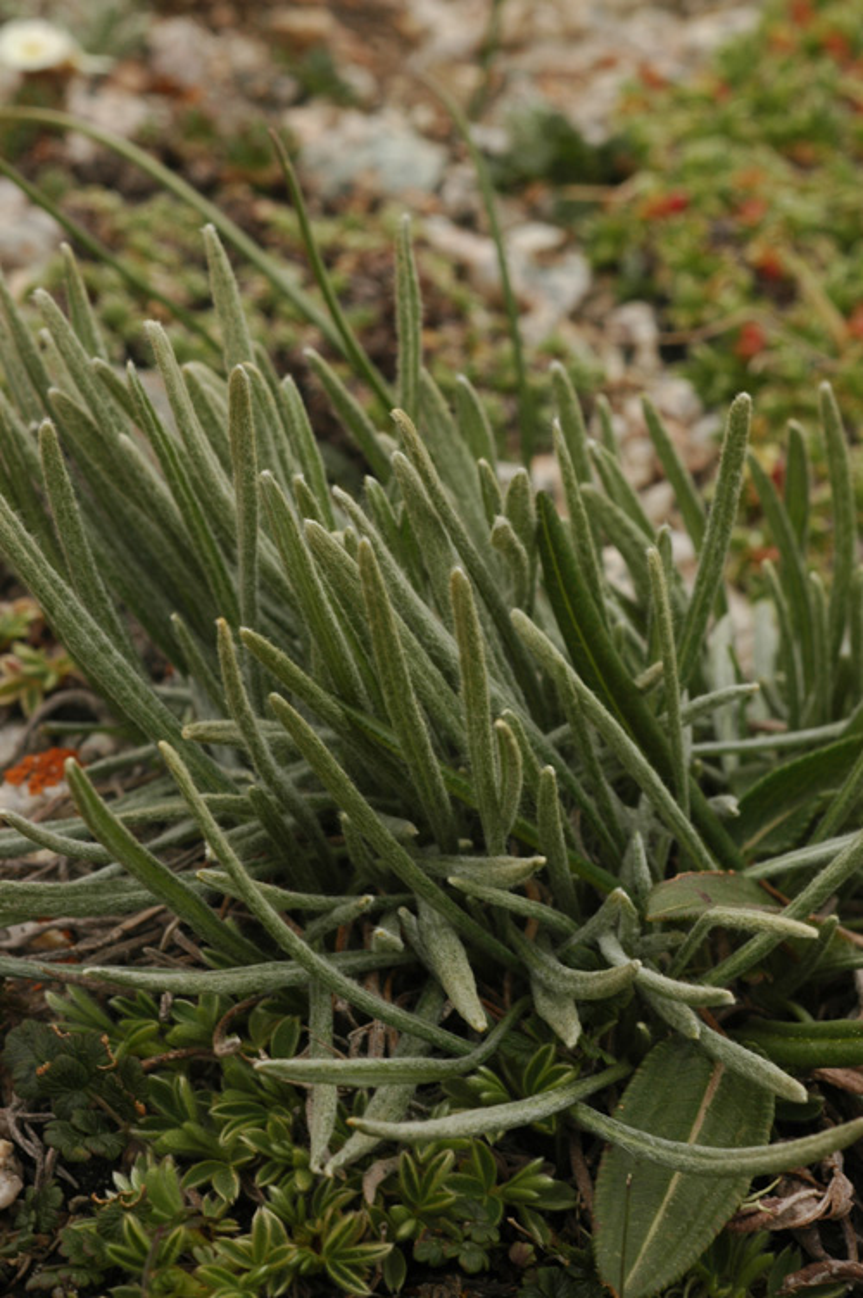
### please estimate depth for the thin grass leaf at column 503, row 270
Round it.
Around 11 inches.

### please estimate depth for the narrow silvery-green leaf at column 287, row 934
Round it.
Around 8 inches.

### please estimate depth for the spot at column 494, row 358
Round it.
Around 15 inches.

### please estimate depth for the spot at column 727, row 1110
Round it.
Around 9 inches.

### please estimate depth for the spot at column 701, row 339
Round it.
Around 15 inches.

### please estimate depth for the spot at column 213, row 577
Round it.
Around 9 inches.

